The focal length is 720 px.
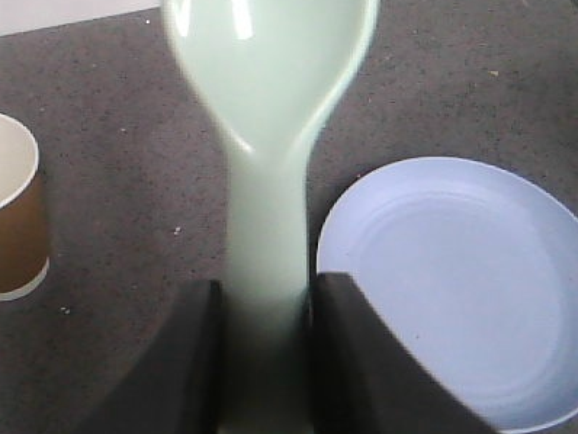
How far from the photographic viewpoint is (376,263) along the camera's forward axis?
1.841ft

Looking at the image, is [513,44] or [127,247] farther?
[513,44]

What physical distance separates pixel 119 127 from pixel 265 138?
528 mm

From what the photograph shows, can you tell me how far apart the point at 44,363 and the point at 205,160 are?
0.687ft

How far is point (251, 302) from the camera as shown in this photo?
0.397ft

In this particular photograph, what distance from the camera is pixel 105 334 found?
521 millimetres

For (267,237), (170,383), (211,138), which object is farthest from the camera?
(211,138)

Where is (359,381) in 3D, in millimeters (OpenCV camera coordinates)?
(8, 19, 87)

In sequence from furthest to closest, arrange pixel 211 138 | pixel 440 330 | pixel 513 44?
pixel 513 44, pixel 211 138, pixel 440 330

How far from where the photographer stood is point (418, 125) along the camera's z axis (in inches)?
25.75

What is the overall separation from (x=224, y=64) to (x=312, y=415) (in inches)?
2.48

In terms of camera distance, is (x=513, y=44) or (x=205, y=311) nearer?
(x=205, y=311)

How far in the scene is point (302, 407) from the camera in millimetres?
122

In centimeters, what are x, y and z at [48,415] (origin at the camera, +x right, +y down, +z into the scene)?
(-16.0, 13.1, 48.7)

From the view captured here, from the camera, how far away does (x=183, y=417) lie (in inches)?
3.08

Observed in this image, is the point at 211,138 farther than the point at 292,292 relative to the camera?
Yes

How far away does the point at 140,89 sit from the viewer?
654 millimetres

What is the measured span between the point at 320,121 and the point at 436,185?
0.483 m

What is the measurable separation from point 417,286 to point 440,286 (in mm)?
18

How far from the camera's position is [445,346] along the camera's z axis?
0.531 metres

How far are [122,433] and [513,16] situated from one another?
0.756 metres

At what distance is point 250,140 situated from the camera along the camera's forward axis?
12.5cm

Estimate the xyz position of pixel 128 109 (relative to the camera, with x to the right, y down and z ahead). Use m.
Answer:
(-0.146, -0.097, 0.639)
